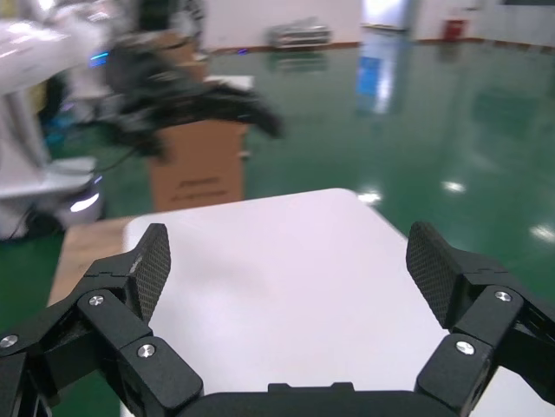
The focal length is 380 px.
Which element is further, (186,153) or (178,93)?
(186,153)

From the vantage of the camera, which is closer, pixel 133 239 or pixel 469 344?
pixel 469 344

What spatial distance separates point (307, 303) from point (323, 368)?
13.3 cm

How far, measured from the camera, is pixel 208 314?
2.145 feet

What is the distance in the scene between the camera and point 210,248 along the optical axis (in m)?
0.818

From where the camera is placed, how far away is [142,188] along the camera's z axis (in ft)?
8.592

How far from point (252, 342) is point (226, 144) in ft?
3.962

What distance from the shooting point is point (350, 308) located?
654mm

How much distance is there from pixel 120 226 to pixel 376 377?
1.744 metres

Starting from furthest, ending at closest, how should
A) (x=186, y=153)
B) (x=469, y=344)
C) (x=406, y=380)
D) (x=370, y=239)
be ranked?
(x=186, y=153), (x=370, y=239), (x=406, y=380), (x=469, y=344)

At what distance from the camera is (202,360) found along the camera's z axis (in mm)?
573

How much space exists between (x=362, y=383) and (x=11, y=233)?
2187 millimetres

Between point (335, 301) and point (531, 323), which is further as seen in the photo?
point (335, 301)

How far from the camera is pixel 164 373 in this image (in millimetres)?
76

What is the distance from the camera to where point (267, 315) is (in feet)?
2.127

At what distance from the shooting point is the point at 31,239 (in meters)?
2.063

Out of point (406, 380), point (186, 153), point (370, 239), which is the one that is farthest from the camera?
point (186, 153)

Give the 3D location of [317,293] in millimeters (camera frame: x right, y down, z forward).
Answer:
(73, 154, 690)

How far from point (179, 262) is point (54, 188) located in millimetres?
1599

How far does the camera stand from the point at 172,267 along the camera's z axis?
0.767 m

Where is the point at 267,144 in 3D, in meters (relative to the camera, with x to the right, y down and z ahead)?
(-0.092, -0.564, 3.368)

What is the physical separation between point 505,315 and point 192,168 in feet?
5.470

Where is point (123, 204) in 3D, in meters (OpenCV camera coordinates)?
(-1.008, -0.025, 2.443)
